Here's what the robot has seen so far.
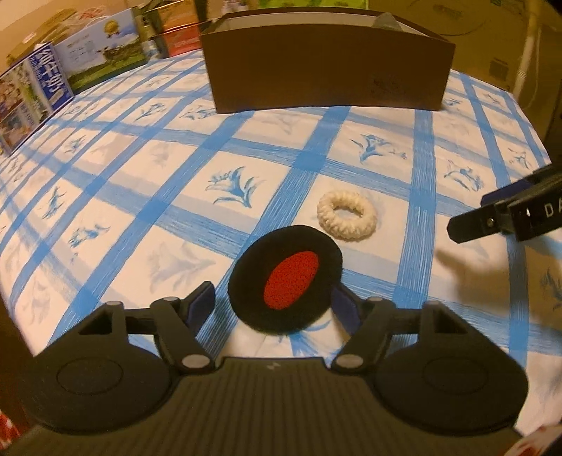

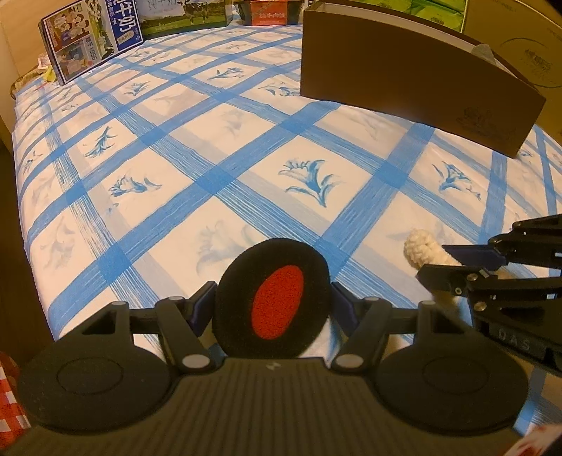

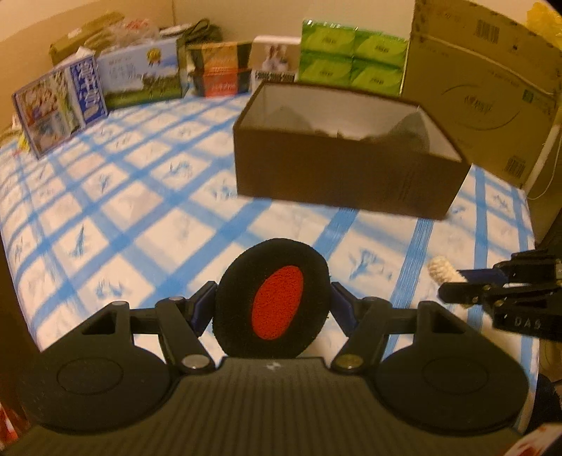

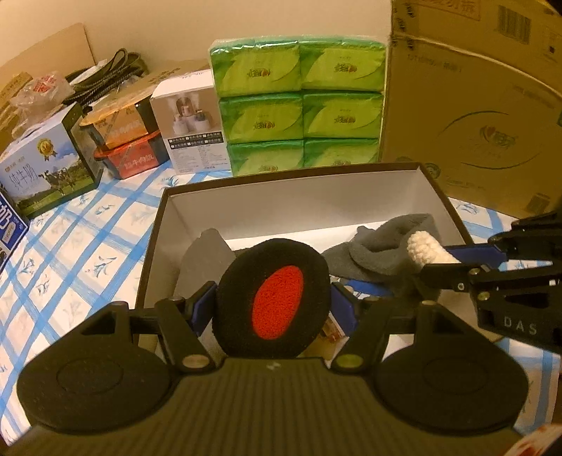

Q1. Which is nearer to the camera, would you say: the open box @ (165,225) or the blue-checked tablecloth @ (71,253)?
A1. the open box

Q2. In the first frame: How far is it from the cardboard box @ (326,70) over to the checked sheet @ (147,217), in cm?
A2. 27.0 centimetres

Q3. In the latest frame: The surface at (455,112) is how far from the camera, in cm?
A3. 29.6 centimetres

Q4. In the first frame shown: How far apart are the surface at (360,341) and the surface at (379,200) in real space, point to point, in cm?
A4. 17.4 centimetres

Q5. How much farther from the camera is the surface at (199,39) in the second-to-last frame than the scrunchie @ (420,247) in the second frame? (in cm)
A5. 92.7 centimetres

